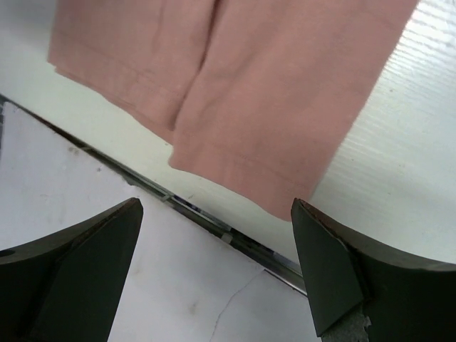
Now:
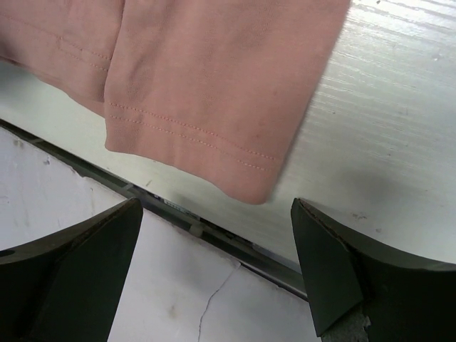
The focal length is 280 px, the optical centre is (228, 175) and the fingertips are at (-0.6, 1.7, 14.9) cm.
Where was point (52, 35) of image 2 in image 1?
[132, 70]
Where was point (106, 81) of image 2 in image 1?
[179, 114]
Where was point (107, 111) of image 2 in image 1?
[176, 136]
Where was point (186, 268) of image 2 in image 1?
[212, 270]
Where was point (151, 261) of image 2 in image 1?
[180, 262]
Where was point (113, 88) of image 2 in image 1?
[184, 120]
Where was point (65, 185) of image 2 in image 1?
[112, 191]
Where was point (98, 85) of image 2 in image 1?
[170, 115]
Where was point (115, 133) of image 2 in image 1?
[178, 154]
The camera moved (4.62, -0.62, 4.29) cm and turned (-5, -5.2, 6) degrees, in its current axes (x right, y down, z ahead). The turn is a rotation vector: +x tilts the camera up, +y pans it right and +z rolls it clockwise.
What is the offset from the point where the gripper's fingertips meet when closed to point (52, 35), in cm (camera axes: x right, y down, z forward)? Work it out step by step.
In image 1: (132, 70)
Lens distortion: small
Corrected for the turn = (132, 70) rotated by (5, 5.2, -6) degrees = (145, 54)
Disparity in x = 145 - 52 = 93 px
Pixels from centre = 145 - 228 = -83 px
Depth = (focal length * move right - pixels from centre * move ahead) / disparity = (280 * 4.62 - (-83) * 4.29) / 93 = (1293.6 - (-356.07)) / 93 = 1649.67 / 93 = 17.7 cm
Right of the camera ~ -11.3 cm
Down from the camera ~ -9.0 cm
From the fingertips = (right, down, depth) - fingertips = (-11.3, -9.0, 17.7) - (-0.6, 1.7, 14.9) = (-10.7, -10.7, 2.8) cm
Between the fingers? no
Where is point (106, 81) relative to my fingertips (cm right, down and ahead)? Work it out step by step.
In image 1: (179, 114)
Lens distortion: small
Corrected for the turn = (179, 114) rotated by (5, 5.2, -6) degrees = (197, 93)
Disparity in x = 197 - 106 = 91 px
Pixels from centre = 197 - 228 = -31 px
Depth = (focal length * move right - pixels from centre * move ahead) / disparity = (280 * 4.62 - (-31) * 4.29) / 91 = (1293.6 - (-132.99)) / 91 = 1426.59 / 91 = 15.7 cm
Right of the camera = (x - centre x) * depth / focal length = (106 - 228) * 15.7 / 280 = -6.8 cm
Down from the camera = (y - centre y) * depth / focal length = (81 - 175) * 15.7 / 280 = -5.3 cm
From the fingertips = (right, down, depth) - fingertips = (-6.8, -5.3, 15.7) - (-0.6, 1.7, 14.9) = (-6.2, -7.0, 0.8) cm
Between the fingers? no
